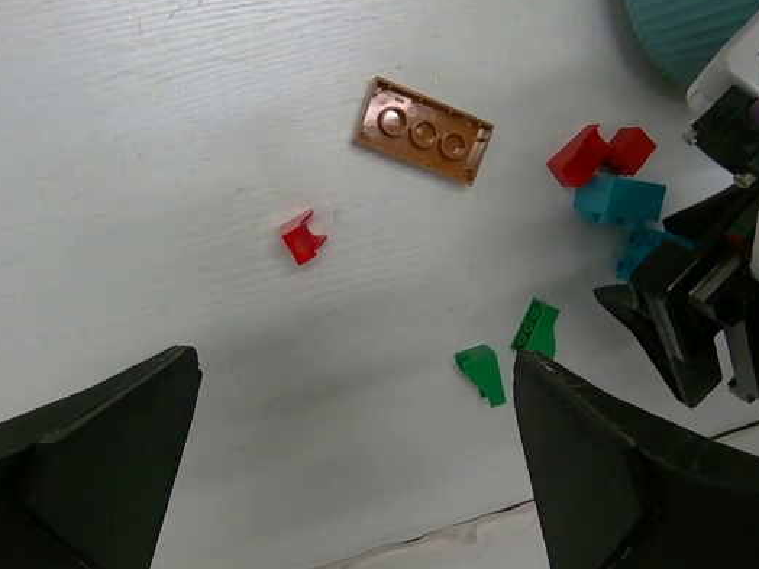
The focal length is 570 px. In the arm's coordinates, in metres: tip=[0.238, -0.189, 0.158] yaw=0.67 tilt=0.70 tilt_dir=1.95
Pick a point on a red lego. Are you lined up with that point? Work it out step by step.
Red lego: pixel (299, 238)
Going straight down, the gripper lands at: (297, 268)
Error right in the picture: about -0.002 m
Error up in the picture: about 0.018 m
Picture right, in the arm's axes = (cos(yaw), sin(yaw)) = (cos(0.67), sin(0.67)) = (0.784, 0.621)
Picture up, in the arm's axes = (-sin(yaw), cos(yaw)) = (-0.621, 0.784)
Move = error right * picture right + error up * picture up = -0.002 * (0.784, 0.621) + 0.018 * (-0.621, 0.784) = (-0.013, 0.013) m
New position = tip + move = (0.238, -0.189) + (-0.013, 0.013) = (0.225, -0.176) m
Length of the move = sqrt((-0.013)^2 + 0.013^2) = 0.018 m
Lined up (within 0.02 m)? 0.018 < 0.02, so yes
